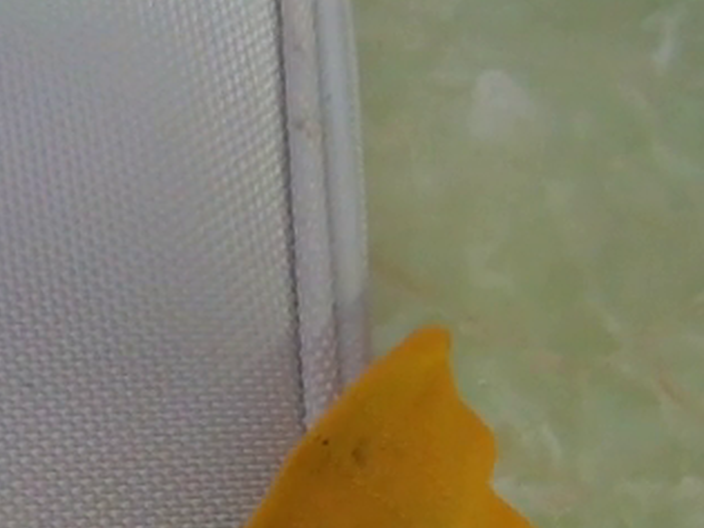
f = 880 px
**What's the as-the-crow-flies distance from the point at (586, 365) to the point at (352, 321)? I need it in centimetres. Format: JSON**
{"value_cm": 5.9}

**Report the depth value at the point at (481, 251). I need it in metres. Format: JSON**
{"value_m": 0.220}

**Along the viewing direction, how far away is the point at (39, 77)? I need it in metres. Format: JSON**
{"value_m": 0.205}

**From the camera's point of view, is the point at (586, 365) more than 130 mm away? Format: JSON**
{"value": true}

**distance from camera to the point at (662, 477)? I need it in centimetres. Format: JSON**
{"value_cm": 21.5}

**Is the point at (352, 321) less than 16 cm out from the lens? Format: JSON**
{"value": false}

